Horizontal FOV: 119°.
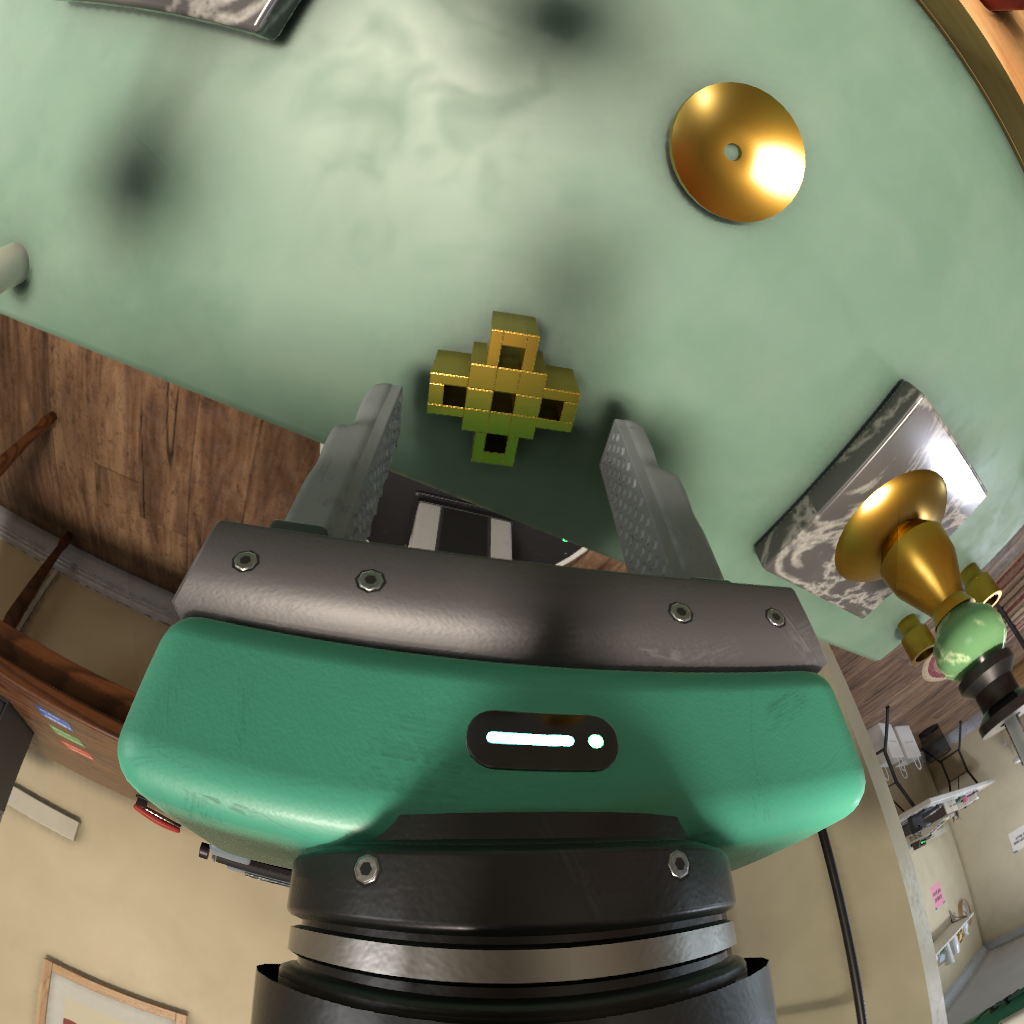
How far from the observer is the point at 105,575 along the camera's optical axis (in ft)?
4.45

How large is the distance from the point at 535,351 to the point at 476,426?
37 mm

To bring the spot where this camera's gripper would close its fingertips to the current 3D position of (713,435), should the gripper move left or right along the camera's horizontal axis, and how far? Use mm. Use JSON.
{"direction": "right", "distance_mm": 96}

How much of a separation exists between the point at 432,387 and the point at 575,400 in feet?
0.17

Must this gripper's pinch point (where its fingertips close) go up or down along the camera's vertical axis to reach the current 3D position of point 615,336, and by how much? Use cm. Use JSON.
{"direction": "up", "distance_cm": 4.1}

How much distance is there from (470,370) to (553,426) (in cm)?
3.8

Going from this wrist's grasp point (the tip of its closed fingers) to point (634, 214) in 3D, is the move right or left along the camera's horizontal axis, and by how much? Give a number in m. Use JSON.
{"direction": "right", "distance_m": 0.047}

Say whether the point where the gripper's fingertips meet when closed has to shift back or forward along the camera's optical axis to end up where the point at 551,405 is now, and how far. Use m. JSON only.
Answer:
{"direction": "forward", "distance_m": 0.030}

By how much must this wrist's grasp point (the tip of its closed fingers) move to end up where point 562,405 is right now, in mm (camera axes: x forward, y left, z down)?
(18, -21, -11)

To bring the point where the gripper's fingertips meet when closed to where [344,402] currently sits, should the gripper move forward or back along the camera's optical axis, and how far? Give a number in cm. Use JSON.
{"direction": "forward", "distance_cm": 3.9}

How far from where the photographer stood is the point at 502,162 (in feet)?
0.47

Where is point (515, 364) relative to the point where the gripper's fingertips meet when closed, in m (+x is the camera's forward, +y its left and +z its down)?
(0.011, -0.003, -0.025)

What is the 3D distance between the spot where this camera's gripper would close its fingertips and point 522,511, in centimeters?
8.4

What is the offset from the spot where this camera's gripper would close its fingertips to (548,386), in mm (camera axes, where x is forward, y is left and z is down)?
(14, -15, -17)

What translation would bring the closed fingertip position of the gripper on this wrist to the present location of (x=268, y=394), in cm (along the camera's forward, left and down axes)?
(3.4, 10.6, -2.3)

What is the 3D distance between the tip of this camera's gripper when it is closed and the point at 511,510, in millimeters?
84

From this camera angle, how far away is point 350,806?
45 mm

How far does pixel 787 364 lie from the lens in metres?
0.19

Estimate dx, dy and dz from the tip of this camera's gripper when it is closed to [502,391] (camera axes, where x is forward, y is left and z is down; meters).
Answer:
(0.012, 0.001, -0.015)

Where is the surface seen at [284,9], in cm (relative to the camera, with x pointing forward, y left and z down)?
(8.8, 7.5, -16.6)
